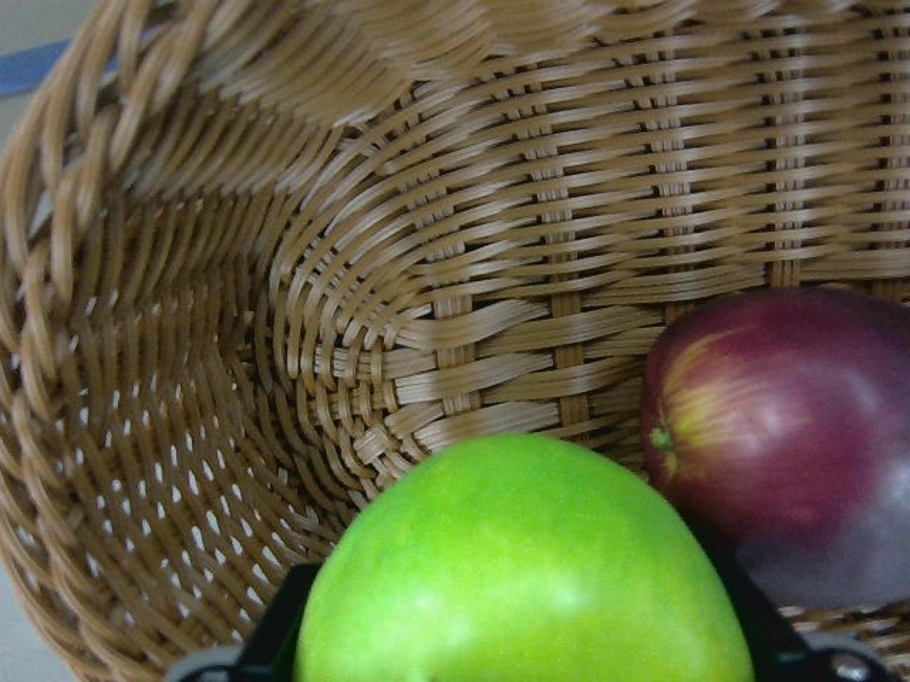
<question>How far the fingers are from the green apple?</question>
<answer>Approximately 5.1 cm</answer>
